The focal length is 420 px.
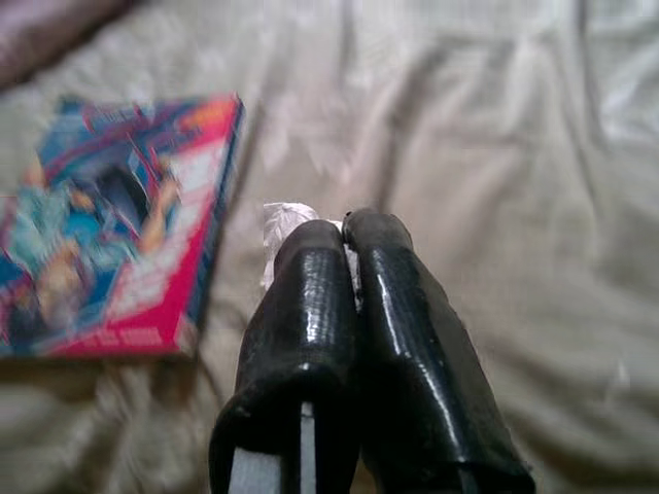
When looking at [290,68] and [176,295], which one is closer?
[176,295]

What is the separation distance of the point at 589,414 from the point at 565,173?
0.161 meters

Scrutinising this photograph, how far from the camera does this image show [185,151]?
0.985 ft

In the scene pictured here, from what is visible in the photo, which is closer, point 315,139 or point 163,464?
point 163,464

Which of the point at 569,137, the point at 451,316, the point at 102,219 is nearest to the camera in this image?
the point at 451,316

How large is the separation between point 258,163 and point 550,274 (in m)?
0.208

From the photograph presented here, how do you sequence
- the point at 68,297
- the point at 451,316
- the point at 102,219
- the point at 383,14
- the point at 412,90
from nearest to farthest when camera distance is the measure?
the point at 451,316
the point at 68,297
the point at 102,219
the point at 412,90
the point at 383,14

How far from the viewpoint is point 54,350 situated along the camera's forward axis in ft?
0.741

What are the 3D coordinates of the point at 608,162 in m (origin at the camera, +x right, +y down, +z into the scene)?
(0.197, -0.058, 0.286)

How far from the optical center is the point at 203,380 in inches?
8.67

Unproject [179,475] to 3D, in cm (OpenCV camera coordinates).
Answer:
(-7.5, 11.8, 20.9)

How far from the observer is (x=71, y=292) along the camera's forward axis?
0.244 meters

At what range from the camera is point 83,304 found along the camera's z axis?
9.40 inches

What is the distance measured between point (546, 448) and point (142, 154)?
0.311 m

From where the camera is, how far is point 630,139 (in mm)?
296

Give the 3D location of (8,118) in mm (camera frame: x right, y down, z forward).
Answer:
(-274, -108, 353)

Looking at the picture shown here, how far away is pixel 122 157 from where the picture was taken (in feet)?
0.996

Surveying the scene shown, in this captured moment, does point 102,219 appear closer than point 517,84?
Yes

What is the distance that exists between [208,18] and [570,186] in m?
0.375

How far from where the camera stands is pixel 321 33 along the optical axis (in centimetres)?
38.9

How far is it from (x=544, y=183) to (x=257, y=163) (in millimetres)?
202

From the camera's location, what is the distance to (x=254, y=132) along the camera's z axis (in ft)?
1.047

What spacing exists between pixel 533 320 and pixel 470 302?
35 millimetres
